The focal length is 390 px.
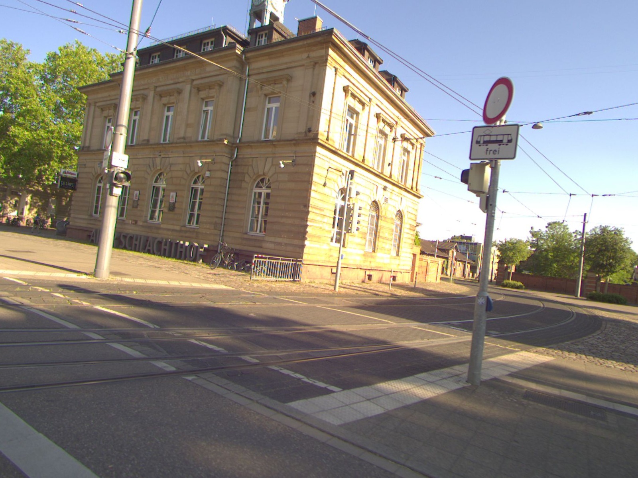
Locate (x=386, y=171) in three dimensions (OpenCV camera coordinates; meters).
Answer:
(3.97, -3.77, 22.81)

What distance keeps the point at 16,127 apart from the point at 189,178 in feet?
100

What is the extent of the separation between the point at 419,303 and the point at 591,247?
34.1 meters

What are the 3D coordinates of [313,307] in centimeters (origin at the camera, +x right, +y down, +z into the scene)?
(-13, 177, 1048)

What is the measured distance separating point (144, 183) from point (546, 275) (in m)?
57.4

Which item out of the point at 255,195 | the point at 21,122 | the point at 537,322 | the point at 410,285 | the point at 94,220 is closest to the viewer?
the point at 537,322

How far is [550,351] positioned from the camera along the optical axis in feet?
26.2

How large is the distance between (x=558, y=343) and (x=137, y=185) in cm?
2258

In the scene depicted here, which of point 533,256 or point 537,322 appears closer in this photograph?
point 537,322

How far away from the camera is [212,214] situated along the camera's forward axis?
64.7 feet

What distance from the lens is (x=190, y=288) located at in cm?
1148

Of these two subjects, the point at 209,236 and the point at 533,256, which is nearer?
the point at 209,236

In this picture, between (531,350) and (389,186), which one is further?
(389,186)

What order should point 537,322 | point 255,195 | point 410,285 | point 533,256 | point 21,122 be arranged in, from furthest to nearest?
point 533,256 > point 21,122 > point 410,285 > point 255,195 > point 537,322

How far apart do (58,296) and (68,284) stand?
6.06 ft

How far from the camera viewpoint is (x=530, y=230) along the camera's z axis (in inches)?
2338

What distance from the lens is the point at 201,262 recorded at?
63.5ft

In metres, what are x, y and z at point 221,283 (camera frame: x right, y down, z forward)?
(-3.23, 1.44, 13.44)

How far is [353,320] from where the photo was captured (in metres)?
9.00

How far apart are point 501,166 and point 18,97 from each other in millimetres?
51691

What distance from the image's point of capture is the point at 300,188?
17.4m

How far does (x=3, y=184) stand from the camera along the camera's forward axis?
48.7 m

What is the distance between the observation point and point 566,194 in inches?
692
